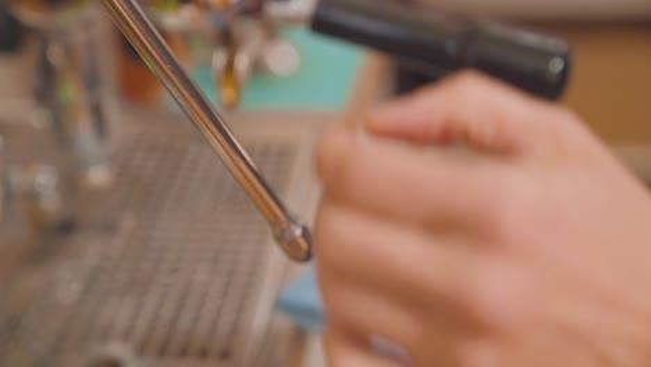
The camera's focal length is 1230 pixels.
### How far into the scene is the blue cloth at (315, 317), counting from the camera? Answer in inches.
approximately 23.4 in

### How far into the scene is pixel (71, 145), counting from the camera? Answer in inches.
approximately 27.7 in

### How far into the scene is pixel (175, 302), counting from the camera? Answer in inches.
approximately 24.5 in

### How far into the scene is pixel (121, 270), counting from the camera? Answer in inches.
approximately 25.3 in

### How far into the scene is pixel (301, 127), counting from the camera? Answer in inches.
approximately 29.8 in

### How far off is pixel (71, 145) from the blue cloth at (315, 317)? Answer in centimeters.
approximately 19.8 cm

